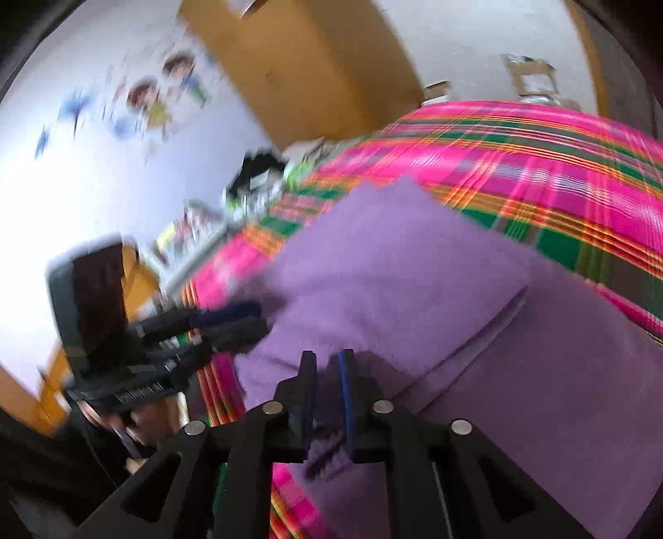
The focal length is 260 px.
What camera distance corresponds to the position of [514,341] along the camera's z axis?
0.107 meters

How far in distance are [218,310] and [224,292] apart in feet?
0.536

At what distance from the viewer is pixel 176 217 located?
4.103ft

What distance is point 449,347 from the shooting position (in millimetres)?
119

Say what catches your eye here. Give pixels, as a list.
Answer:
- bed (539, 166)

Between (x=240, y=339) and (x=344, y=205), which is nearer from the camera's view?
(x=240, y=339)

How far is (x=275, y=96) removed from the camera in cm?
102.5

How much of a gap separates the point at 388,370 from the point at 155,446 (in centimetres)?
23.3

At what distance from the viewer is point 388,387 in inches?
4.77

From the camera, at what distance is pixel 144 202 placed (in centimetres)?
110.6

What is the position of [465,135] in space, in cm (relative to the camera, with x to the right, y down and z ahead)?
(22.0, -25.1, 30.9)

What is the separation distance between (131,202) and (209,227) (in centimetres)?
57.9

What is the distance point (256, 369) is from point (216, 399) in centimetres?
7.1

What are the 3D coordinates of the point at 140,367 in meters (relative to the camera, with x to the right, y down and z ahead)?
(-0.113, 0.046, 0.117)

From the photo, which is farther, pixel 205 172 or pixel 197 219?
pixel 205 172

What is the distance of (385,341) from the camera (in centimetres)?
13.9

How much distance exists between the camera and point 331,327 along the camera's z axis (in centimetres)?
16.1
